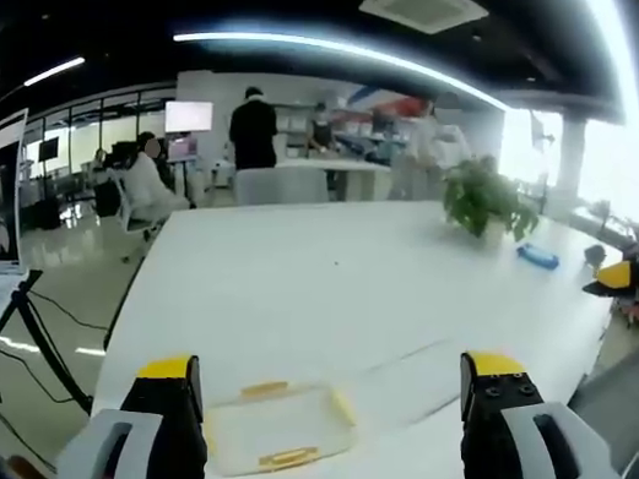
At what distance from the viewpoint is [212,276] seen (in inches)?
22.49

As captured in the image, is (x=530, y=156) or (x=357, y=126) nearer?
(x=530, y=156)

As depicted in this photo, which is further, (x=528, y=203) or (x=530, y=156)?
(x=530, y=156)

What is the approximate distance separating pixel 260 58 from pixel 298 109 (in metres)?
1.14

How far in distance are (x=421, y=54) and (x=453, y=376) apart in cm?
412.8

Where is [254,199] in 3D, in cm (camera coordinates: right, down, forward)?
(-28.8, -17.8, 111.8)

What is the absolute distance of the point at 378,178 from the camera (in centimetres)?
292.1

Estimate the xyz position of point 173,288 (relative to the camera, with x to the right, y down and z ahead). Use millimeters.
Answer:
(-327, 109, 509)

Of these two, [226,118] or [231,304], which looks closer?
[231,304]

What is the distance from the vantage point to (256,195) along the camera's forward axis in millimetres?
1120

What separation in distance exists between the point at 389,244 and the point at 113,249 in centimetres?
279.5

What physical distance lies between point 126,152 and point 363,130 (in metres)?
3.85

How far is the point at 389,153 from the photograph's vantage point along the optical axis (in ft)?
12.46

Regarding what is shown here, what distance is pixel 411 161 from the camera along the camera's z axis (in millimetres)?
1563

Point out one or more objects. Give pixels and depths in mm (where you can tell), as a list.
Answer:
- long white bench (336, 272): 615 mm
- clear plastic food container (280, 428)

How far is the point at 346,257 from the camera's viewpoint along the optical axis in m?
0.69

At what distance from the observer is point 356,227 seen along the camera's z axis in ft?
3.08

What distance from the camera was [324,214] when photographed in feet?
3.49
